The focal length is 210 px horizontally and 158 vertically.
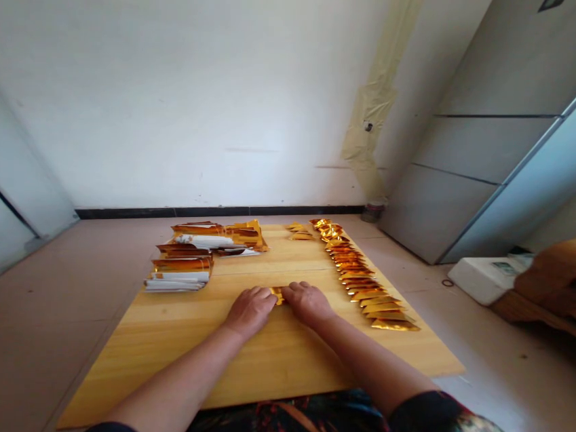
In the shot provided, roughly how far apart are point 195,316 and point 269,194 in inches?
58.08

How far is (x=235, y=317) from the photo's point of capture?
374 millimetres

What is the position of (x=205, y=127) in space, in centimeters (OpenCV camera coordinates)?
(-58.9, -83.4, 151.1)

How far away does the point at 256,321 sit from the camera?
0.37 meters

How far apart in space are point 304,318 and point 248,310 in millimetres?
102

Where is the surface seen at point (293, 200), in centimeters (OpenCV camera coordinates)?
(4.8, -17.8, 188.9)

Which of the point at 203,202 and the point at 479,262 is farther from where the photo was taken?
the point at 203,202

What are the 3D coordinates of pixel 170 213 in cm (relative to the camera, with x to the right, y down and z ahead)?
(-100.1, -2.2, 177.7)

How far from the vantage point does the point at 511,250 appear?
147.5 centimetres

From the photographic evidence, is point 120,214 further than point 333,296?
Yes

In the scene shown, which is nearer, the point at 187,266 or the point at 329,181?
the point at 187,266

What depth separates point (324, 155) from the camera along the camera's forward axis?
1.71 m

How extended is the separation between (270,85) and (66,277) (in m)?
1.94

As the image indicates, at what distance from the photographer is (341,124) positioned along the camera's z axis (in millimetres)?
1598

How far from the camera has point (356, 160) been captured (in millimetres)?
1786

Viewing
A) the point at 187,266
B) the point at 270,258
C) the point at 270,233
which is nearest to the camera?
the point at 187,266

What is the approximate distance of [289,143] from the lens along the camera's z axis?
1.64 meters

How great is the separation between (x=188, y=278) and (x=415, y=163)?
1.63 m

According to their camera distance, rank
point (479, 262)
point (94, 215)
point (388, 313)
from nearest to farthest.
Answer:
point (388, 313) < point (479, 262) < point (94, 215)

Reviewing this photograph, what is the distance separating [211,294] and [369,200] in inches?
71.33

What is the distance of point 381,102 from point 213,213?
166.7 cm

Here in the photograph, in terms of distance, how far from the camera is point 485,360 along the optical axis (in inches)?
35.47

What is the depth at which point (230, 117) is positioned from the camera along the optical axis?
1.51 meters
